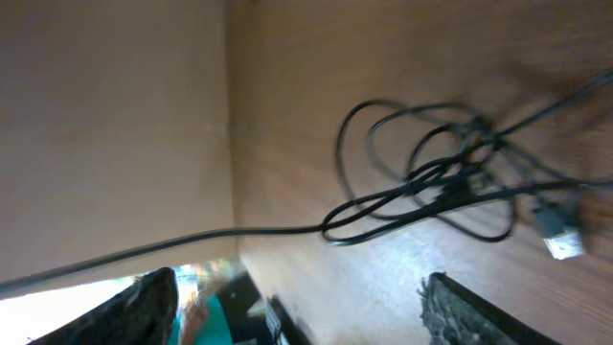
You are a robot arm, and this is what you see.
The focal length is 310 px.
In the left-right direction, the small plug at pixel (558,223) is displaced from the claw by 14.0 cm to the right.
The remaining forward travel before the fingers are even with the small plug at pixel (558,223) is 7.2 cm.
